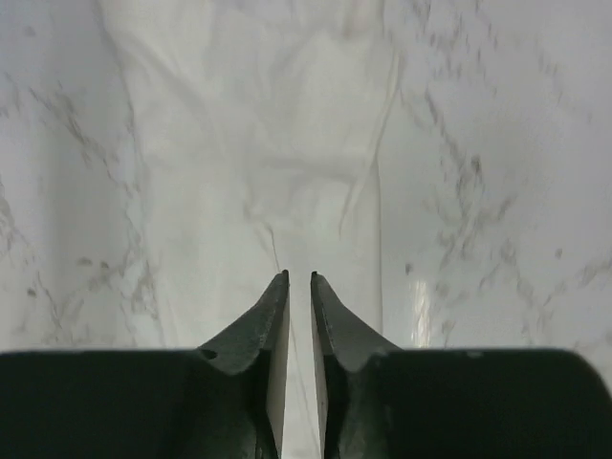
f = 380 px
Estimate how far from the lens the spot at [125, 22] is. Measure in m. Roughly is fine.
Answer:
0.34 meters
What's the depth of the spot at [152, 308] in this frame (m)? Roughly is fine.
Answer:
0.34 meters
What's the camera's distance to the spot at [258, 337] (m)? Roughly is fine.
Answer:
0.09 meters
